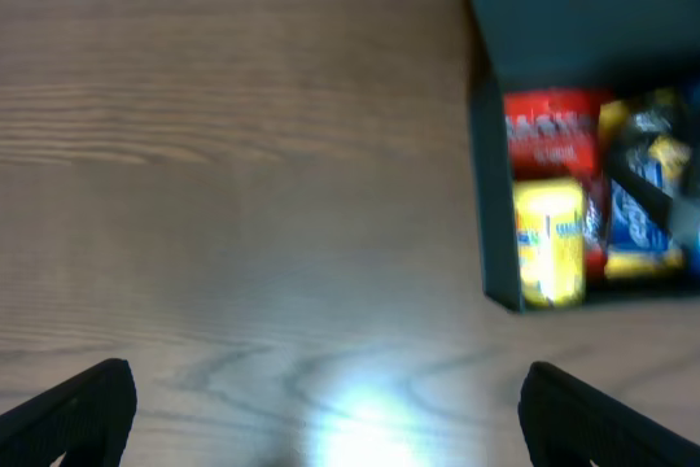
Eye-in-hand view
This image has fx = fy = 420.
Would lining up on the box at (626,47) mean heading right? Answer: Yes.
Up or down in the image to point at the box? Answer: up
Give me the depth of the box. Report lengths in centimeters. Leave out the unit. Answer: 30.2
